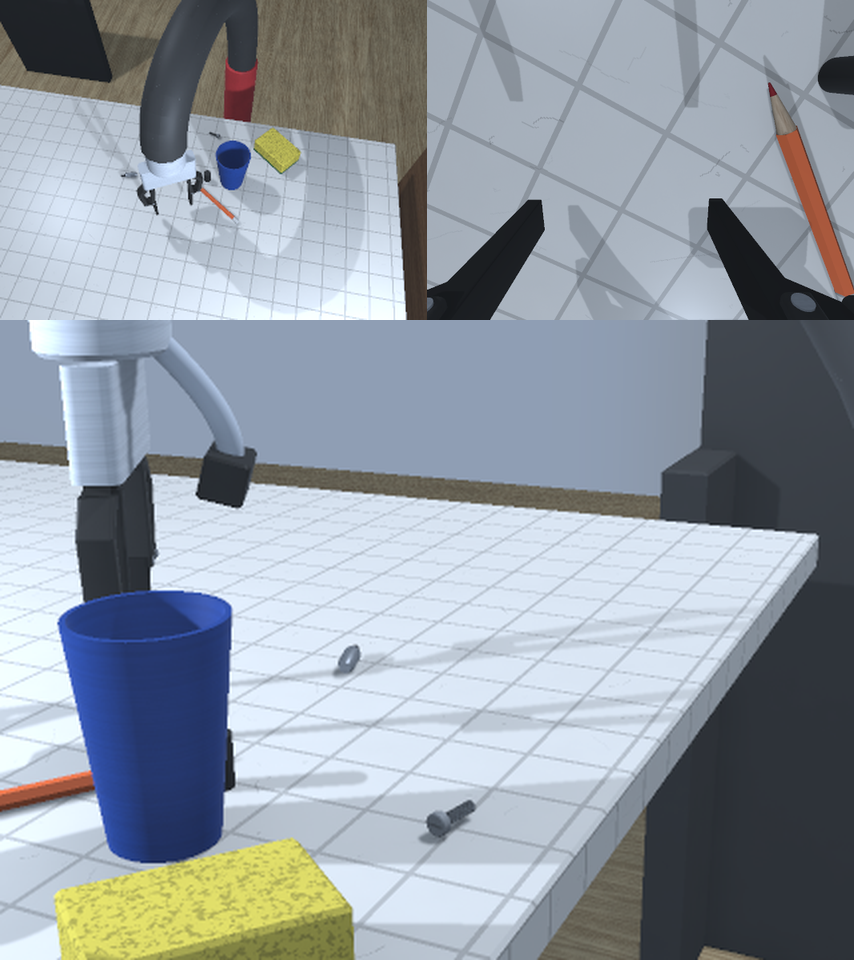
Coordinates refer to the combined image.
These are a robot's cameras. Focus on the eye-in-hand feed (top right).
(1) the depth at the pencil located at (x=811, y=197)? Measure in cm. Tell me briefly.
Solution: Looking through the camera, the pencil located at (x=811, y=197) is about 12.8 cm away.
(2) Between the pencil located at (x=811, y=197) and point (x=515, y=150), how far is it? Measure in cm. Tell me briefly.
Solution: The segment joining point (x=515, y=150) and the pencil located at (x=811, y=197) has a length of 14.3 cm.
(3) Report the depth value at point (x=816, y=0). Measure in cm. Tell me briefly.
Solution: From the viewpoint of this photo, point (x=816, y=0) is 11.1 cm away.
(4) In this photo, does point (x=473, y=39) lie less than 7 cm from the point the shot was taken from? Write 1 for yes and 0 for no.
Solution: 0
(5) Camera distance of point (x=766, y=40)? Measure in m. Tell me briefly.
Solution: Point (x=766, y=40) appears at a camera distance of 0.116 m.
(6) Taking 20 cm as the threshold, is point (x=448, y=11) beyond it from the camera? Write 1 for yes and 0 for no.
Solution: 0
